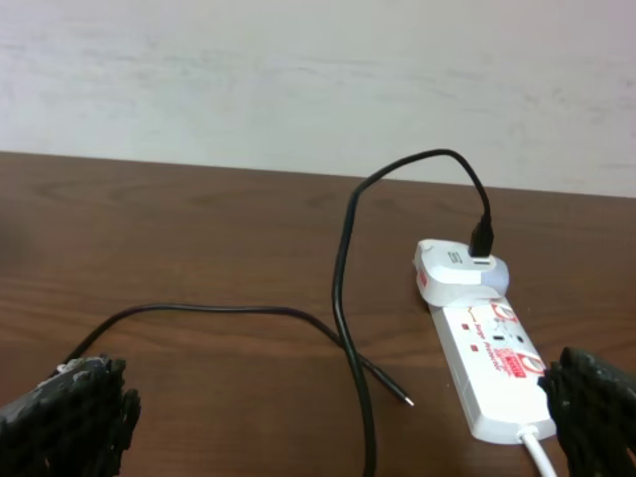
Please tell me the depth of point (457, 252) as seen from the camera. Answer in cm. 35.0
Give the pixel coordinates of a white plug. It may not be in the frame, in which case answer "None". (457, 272)
Is the separation between point (23, 319) and the camera under 70 cm? Yes
Where in the image do you see a socket, and how far from the camera (in cm)? It may not be in the frame, in which case answer "None". (490, 365), 28.6 cm
